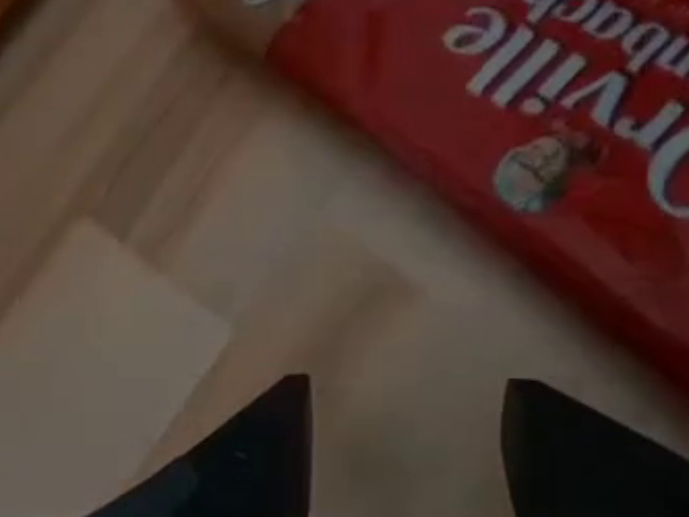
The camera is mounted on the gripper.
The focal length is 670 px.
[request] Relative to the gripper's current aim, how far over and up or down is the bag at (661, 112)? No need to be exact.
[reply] right by 2 inches; up by 2 inches
